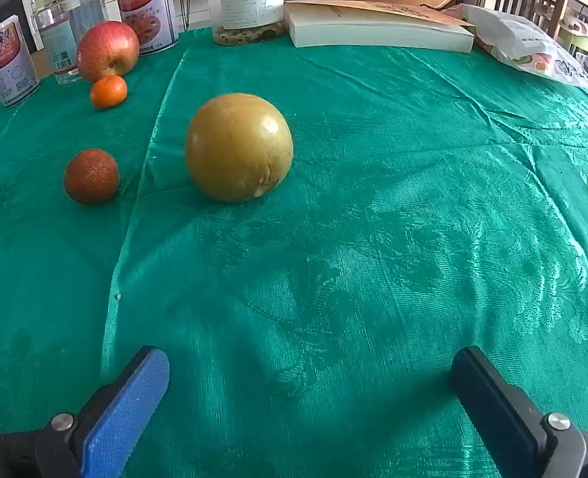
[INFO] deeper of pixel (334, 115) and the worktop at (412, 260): pixel (334, 115)
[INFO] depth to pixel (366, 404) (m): 0.098
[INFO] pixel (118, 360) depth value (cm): 10.9
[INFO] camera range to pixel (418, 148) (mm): 180
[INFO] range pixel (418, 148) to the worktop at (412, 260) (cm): 8.1
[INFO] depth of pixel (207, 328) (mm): 117
